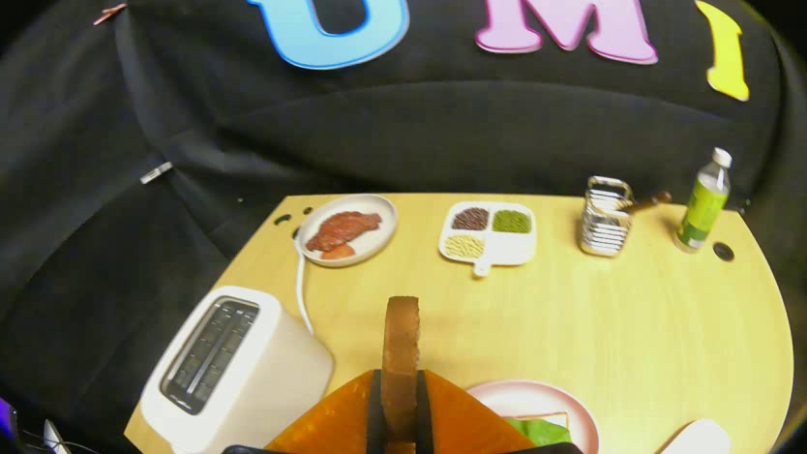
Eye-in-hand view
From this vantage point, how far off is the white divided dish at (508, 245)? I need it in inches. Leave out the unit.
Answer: 19.2
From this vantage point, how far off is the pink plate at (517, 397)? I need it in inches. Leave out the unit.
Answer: 12.0
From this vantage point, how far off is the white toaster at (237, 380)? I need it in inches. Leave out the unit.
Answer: 8.8
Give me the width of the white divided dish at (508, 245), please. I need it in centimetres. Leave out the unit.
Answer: 16.1
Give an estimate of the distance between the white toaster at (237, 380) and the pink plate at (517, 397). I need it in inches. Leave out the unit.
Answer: 11.3
